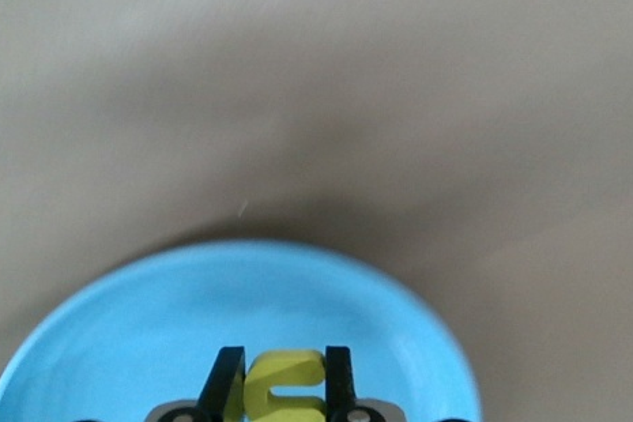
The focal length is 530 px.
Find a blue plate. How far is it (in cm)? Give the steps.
Pixel: (131, 345)
Edge pixels: (9, 364), (443, 326)
Span in pixels = √((443 − 9)² + (364 − 326)²) = 436 px
Physical span ≈ 16.1 cm
Distance from the camera = focal length × physical span / span in pixels = 530 × 16.1 / 436 = 19.6 cm
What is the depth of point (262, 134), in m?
0.199
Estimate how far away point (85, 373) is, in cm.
20.6
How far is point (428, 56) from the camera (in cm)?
19.8
